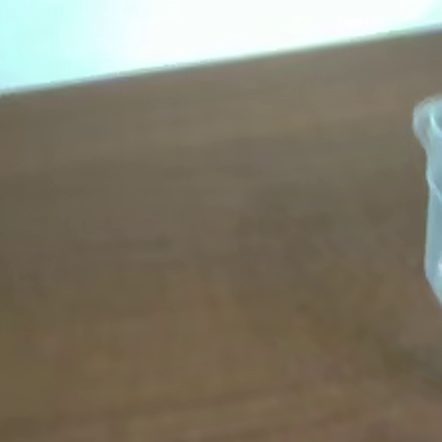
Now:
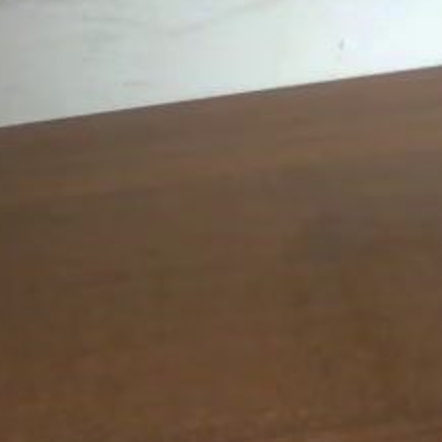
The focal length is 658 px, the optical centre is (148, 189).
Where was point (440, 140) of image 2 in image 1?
[384, 112]
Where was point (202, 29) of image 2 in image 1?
[157, 2]
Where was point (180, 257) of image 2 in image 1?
[136, 232]
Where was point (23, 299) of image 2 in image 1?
out of view
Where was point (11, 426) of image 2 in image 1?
out of view
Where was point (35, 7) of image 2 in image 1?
out of view
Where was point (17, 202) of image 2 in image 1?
out of view
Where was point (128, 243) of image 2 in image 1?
[86, 219]
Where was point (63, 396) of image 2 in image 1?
[26, 370]
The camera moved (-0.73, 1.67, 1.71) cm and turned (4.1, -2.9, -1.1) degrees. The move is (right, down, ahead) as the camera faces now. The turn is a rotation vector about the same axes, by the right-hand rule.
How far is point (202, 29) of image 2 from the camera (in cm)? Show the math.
Same point in image 1: (157, 2)
Lens distortion: small
Corrected for the turn = (157, 2) rotated by (-4.1, 2.9, 1.1) degrees = (193, 52)
Parallax in y = 52 − 29 = 23 px
Pixels from centre = 52 − 189 = -137 px
Depth = (focal length × move down − pixels from centre × move ahead) / parallax = (658 × 1.67 − (-137) × 1.71) / 23 = (1098.86 − (-234.27)) / 23 = 1333.13 / 23 = 58.0 cm
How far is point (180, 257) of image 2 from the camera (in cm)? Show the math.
Same point in image 1: (136, 232)
Lens distortion: small
Corrected for the turn = (136, 232) rotated by (-4.1, 2.9, 1.1) degrees = (168, 280)
Parallax in y = 280 − 257 = 23 px
Pixels from centre = 280 − 189 = 91 px
Depth = (focal length × move down − pixels from centre × move ahead) / parallax = (658 × 1.67 − 91 × 1.71) / 23 = (1098.86 − 155.61) / 23 = 943.25 / 23 = 41.0 cm
